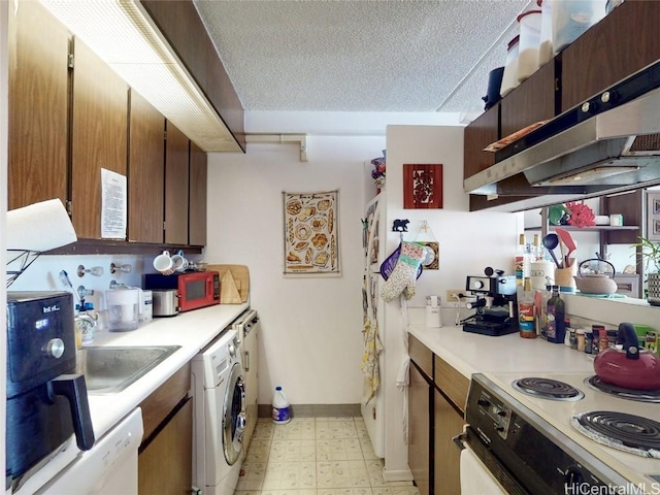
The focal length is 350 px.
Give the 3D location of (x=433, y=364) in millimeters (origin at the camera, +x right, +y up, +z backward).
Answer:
(495, -559, -1671)

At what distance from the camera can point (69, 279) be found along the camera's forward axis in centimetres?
177

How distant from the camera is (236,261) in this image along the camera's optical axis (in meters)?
2.98

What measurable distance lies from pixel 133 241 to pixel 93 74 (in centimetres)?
77

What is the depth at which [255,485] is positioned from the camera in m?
2.07

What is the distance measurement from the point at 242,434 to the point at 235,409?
213 mm

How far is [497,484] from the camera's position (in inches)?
39.2

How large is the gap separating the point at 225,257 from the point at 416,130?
1.84 metres

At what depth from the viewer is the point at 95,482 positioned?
2.79ft

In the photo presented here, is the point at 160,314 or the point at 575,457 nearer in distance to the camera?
the point at 575,457

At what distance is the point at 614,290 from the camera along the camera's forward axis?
1596mm

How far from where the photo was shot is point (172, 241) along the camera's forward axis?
226 centimetres

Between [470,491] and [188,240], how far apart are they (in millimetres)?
2212

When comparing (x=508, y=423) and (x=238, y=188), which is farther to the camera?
(x=238, y=188)

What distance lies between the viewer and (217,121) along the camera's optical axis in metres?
2.21

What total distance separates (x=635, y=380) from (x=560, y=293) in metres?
0.78

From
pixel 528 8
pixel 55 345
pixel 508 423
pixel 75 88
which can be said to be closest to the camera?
pixel 55 345

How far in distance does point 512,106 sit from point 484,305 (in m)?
1.03

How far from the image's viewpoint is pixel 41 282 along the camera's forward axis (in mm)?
1594

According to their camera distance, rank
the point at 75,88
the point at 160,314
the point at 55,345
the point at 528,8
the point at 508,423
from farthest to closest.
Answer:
the point at 160,314
the point at 528,8
the point at 75,88
the point at 508,423
the point at 55,345

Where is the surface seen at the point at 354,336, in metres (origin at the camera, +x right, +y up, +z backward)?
(0.21, -0.77, -3.01)

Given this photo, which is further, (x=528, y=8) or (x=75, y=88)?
(x=528, y=8)

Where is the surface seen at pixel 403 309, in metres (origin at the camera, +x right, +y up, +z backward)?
(0.44, -0.37, -2.10)
